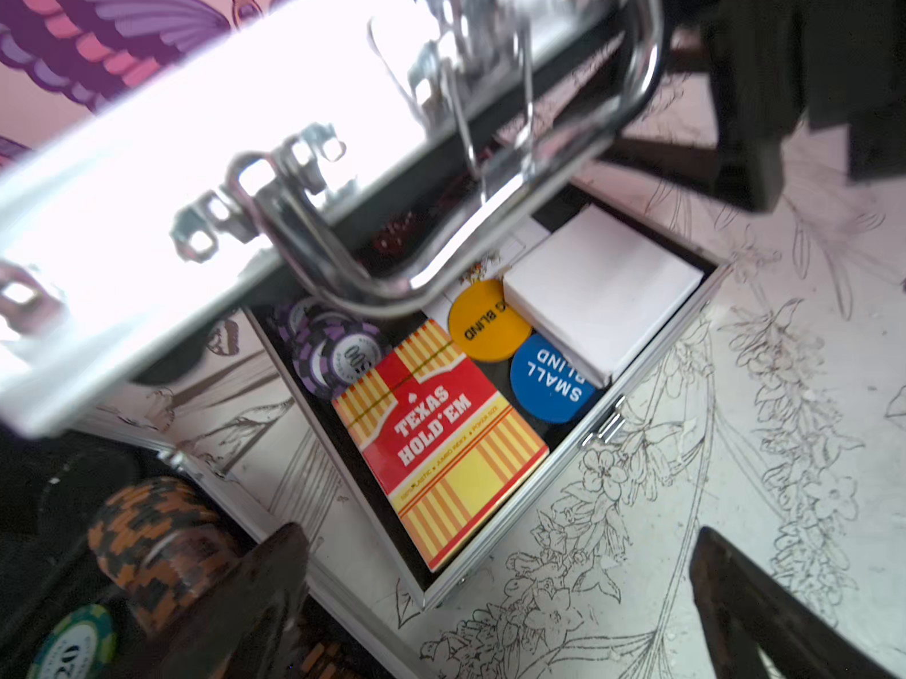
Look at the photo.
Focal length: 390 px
Query: Quick sanity check: is the red card box seen at (444, 437) closer than 0.2 meters to the end effector tips?
Result: Yep.
